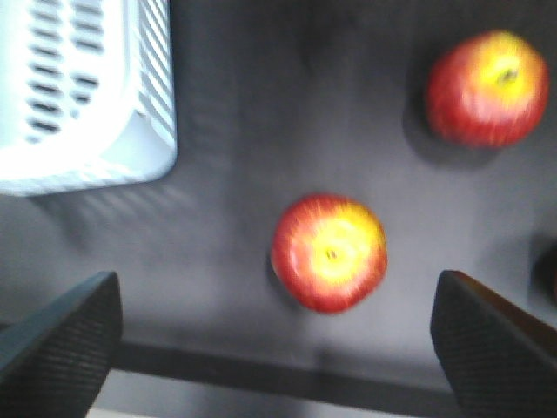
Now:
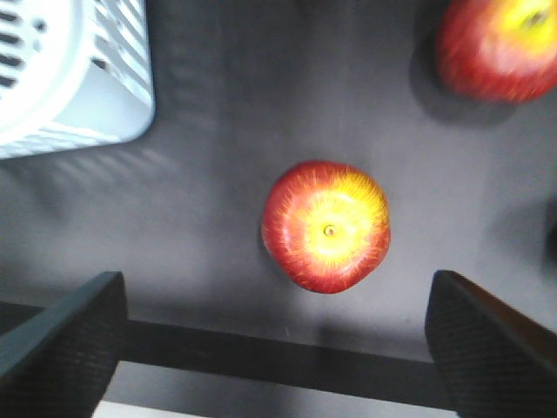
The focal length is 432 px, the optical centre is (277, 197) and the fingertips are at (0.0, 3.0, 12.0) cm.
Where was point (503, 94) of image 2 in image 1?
[484, 139]
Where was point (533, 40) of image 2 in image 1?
[506, 93]
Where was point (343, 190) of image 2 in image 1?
[344, 218]
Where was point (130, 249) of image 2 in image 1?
[146, 275]
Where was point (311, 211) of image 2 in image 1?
[316, 236]
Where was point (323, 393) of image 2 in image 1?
[327, 407]
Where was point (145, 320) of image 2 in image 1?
[155, 343]
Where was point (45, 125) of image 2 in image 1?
[91, 161]
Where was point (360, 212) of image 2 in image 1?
[360, 237]
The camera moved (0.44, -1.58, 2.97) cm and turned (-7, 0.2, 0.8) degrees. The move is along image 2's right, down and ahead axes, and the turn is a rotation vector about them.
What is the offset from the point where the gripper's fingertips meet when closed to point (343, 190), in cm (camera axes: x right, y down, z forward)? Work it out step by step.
Match in image 1: (344, 218)
Lens distortion: small
Without the rotation = (344, 218) rotated by (7, -0.2, -0.8) degrees = (342, 164)
Shift in y = 164 − 190 = -26 px
Pixels from centre = 164 − 197 = -33 px
Depth = (focal length × move down − pixels from centre × move ahead) / shift = (432 × (-1.58) − (-33) × 2.97) / (-26) = (-682.56 − (-98.01)) / (-26) = -584.55 / (-26) = 22.5 cm
Right of the camera = (x − centre x) × depth / focal length = (343 − 277) × 22.5 / 432 = 3.4 cm
Down from the camera = (y − centre y) × depth / focal length = (190 − 197) × 22.5 / 432 = -0.4 cm
From the fingertips = (right, down, depth) − fingertips = (3.4, -0.4, 22.5) − (0.0, 3.0, 12.0) = (3.4, -3.4, 10.5) cm
Would the fingertips close on that exact spot? no
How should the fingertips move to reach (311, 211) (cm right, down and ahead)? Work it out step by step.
Match in image 1: (316, 236)
Lens distortion: small
Without the rotation = (316, 236) rotated by (7, -0.2, -0.8) degrees = (315, 183)
Shift in y = 183 − 211 = -28 px
Pixels from centre = 183 − 197 = -14 px
Depth = (focal length × move down − pixels from centre × move ahead) / shift = (432 × (-1.58) − (-14) × 2.97) / (-28) = (-682.56 − (-41.58)) / (-28) = -640.98 / (-28) = 22.9 cm
Right of the camera = (x − centre x) × depth / focal length = (311 − 277) × 22.9 / 432 = 1.8 cm
Down from the camera = (y − centre y) × depth / focal length = (211 − 197) × 22.9 / 432 = 0.7 cm
From the fingertips = (right, down, depth) − fingertips = (1.8, 0.7, 22.9) − (0.0, 3.0, 12.0) = (1.8, -2.3, 10.9) cm
Would the fingertips close on that exact spot? no
